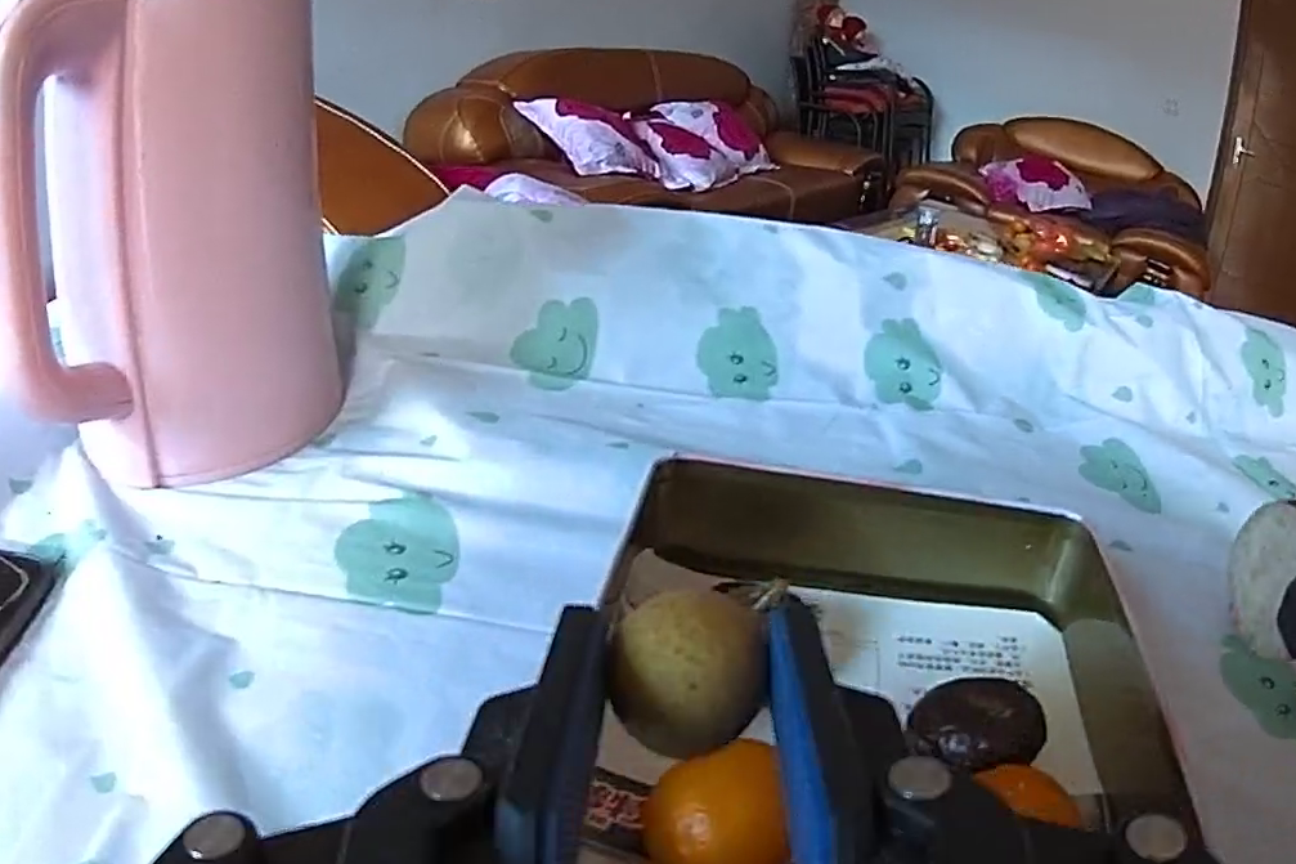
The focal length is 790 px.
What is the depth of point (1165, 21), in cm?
325.9
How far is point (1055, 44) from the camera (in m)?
3.652
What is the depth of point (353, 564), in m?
0.251
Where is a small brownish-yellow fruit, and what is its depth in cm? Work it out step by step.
Position in the image: (690, 652)
Edge pixels: (687, 591), (687, 757)
Size in pixels = 757 - 591 = 166 px
True size ≈ 2.5 cm
Distance = focal length * true size / size in pixels = 790 * 2.5 / 166 = 11.9 cm
